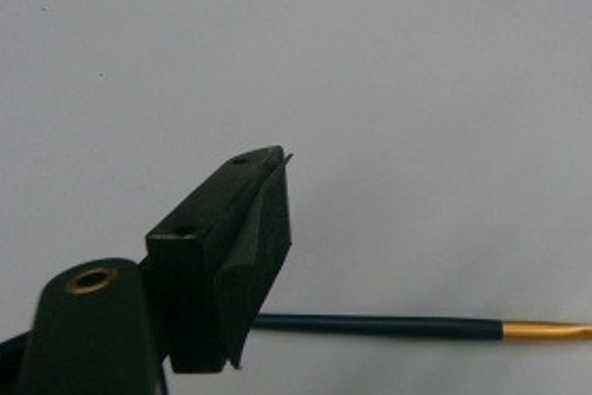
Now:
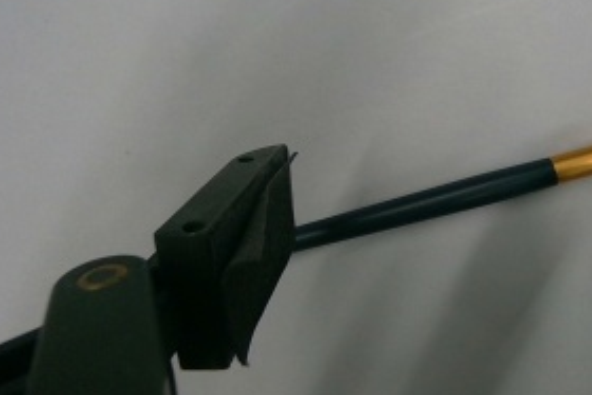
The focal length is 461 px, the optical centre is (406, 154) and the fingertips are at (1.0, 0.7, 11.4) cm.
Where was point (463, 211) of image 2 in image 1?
[424, 339]
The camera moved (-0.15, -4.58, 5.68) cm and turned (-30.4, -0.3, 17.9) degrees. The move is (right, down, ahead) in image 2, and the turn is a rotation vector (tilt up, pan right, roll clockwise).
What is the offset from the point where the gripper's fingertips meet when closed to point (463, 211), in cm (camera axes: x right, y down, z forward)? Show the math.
Match in image 1: (424, 339)
Lens distortion: small
Corrected for the turn = (424, 339) rotated by (30.4, 0.3, -17.9) degrees = (441, 75)
Parallax in y = 75 - 211 = -136 px
Pixels from centre = 75 - 154 = -79 px
Depth = (focal length * move down - pixels from centre * move ahead) / parallax = (461 * (-4.58) - (-79) * 5.68) / (-136) = (-2111.38 - (-448.72)) / (-136) = -1662.66 / (-136) = 12.2 cm
Right of the camera = (x - centre x) * depth / focal length = (463 - 406) * 12.2 / 461 = 1.5 cm
Down from the camera = (y - centre y) * depth / focal length = (211 - 154) * 12.2 / 461 = 1.5 cm
Offset = (right, down, depth) - fingertips = (1.5, 1.5, 12.2) - (1.0, 0.7, 11.4) = (0.5, 0.8, 0.8) cm
Between the fingers? maybe
